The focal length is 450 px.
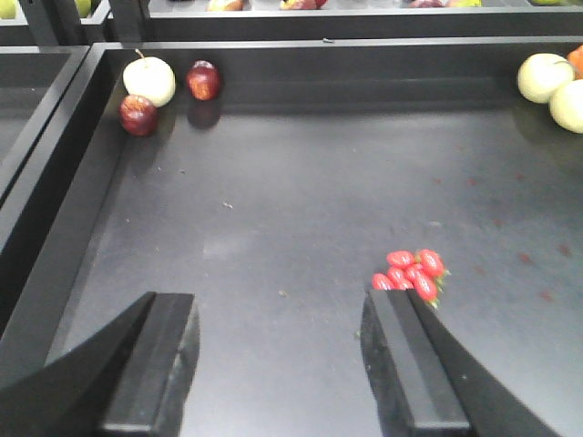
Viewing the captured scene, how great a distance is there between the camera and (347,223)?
1.944 feet

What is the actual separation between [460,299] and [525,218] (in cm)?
17.2

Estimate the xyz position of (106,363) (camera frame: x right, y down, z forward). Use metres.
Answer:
(-0.033, 0.031, 0.085)

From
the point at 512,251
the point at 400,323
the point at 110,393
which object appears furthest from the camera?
the point at 512,251

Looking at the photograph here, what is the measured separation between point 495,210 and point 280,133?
1.110 feet

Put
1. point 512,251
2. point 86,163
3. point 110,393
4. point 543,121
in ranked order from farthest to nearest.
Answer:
point 543,121 > point 86,163 > point 512,251 > point 110,393

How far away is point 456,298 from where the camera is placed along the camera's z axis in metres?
0.51

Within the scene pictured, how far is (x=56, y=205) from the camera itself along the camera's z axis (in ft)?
1.92

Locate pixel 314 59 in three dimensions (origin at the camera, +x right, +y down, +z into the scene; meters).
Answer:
(0.060, -0.250, 0.812)

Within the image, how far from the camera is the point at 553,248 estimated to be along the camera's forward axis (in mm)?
561

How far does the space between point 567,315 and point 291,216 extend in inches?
13.22

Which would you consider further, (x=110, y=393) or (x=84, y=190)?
(x=84, y=190)

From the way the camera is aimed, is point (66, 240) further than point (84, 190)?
No

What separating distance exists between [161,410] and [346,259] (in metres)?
0.48

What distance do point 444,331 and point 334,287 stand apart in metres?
0.42

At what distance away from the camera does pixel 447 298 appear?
1.680 feet

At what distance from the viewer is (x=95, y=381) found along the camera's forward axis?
0.256 ft

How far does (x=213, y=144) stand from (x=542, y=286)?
48.8 centimetres

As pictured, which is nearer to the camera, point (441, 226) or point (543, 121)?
point (441, 226)

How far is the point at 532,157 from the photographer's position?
0.69 meters

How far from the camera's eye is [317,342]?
474 millimetres

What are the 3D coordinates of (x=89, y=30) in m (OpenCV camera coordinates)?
(-0.365, -0.319, 0.860)

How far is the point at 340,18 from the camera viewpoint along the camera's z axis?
0.88 m
